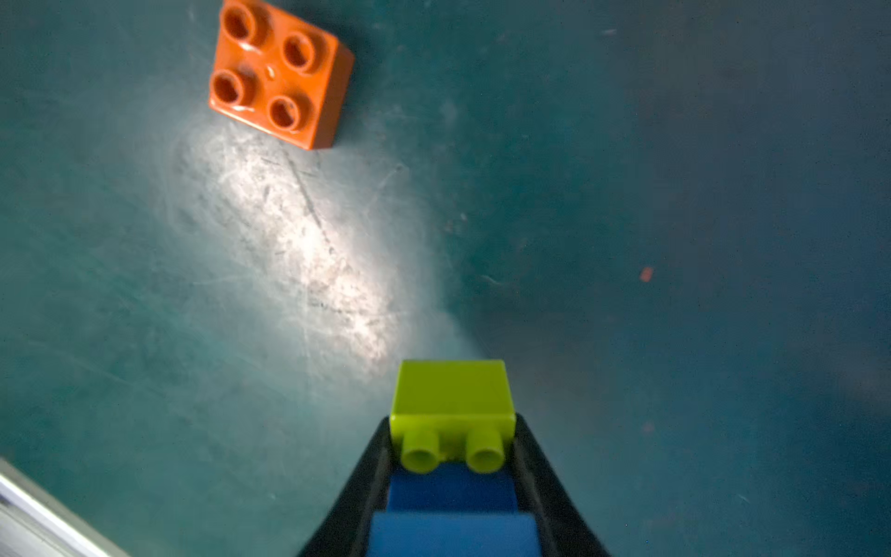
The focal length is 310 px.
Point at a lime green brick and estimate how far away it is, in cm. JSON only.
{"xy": [453, 418], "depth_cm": 7.8}
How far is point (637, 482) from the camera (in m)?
0.167
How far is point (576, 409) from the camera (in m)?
0.150
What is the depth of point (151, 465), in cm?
15.3
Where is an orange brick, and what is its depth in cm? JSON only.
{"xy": [283, 66], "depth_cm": 8.7}
